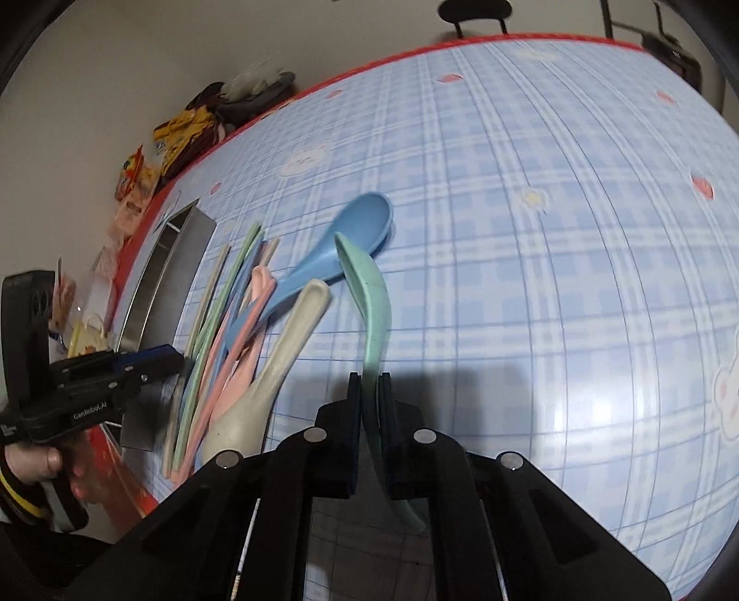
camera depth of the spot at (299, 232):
21.2 cm
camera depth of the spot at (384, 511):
10.9 cm
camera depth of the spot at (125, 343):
24.9 cm
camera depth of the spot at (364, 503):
11.4 cm
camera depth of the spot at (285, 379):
16.3 cm
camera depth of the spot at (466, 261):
14.2 cm
